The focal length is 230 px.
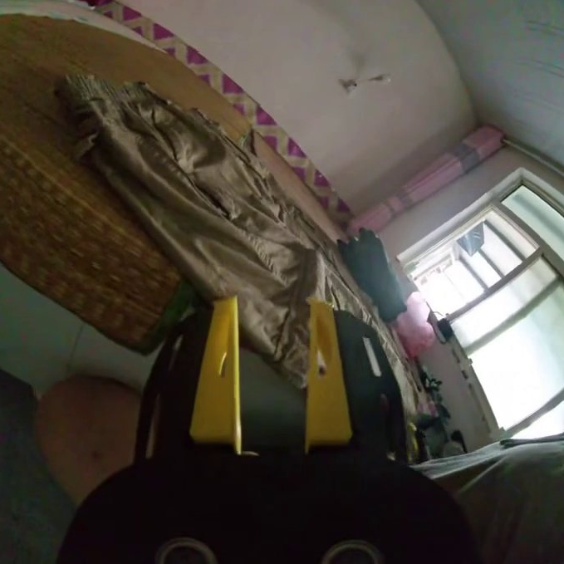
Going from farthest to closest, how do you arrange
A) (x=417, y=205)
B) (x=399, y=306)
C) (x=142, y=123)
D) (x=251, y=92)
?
(x=417, y=205)
(x=251, y=92)
(x=399, y=306)
(x=142, y=123)

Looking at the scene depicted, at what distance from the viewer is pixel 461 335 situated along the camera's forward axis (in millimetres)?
1809

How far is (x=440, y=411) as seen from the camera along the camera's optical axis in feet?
4.650

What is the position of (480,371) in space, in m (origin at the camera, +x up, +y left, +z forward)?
(-0.773, -1.797, 1.561)

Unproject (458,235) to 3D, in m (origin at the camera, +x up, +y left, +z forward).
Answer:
(0.554, -1.992, 2.190)

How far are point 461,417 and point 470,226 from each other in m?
2.007

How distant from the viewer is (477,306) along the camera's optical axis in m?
1.788

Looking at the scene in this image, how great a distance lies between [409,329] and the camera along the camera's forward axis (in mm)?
1540

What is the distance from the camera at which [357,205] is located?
2893 millimetres

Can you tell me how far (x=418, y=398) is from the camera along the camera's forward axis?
1020 mm

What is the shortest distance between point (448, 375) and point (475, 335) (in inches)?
20.01

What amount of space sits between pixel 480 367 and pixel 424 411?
3.712 ft

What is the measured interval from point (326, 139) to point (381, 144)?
27.25 inches

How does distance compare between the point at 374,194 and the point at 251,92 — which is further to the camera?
the point at 374,194

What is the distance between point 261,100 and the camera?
187.4 cm

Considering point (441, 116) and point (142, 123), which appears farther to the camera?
point (441, 116)

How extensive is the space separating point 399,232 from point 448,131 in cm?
158.9

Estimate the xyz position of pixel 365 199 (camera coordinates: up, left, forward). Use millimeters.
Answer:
(1078, -1088, 2858)

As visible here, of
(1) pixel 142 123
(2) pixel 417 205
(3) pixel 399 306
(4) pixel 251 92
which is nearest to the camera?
(1) pixel 142 123

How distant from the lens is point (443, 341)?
5.755 feet

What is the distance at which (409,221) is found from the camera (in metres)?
2.501

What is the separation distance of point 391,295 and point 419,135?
243.4 cm
